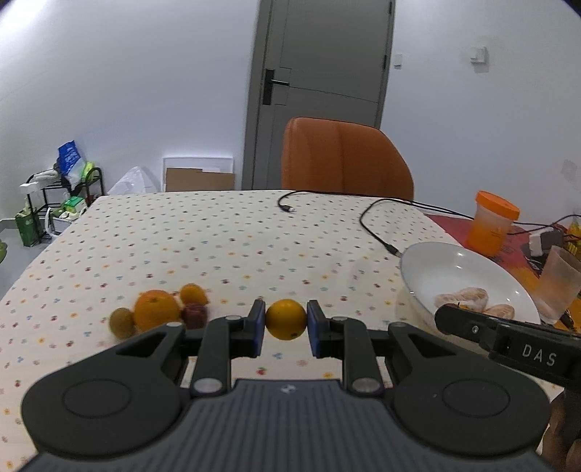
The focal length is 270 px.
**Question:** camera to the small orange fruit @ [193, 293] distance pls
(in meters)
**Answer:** I'd say 0.235 m.

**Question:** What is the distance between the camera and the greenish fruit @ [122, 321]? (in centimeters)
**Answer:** Around 19.0 cm.

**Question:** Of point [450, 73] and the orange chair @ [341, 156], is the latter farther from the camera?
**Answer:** Nope.

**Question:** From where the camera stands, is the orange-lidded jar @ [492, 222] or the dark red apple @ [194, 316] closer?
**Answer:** The dark red apple is closest.

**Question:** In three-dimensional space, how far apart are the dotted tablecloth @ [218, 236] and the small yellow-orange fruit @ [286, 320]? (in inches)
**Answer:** The distance is about 10.2 in.

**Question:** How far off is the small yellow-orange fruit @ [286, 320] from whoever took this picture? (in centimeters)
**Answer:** Estimated at 12.8 cm.

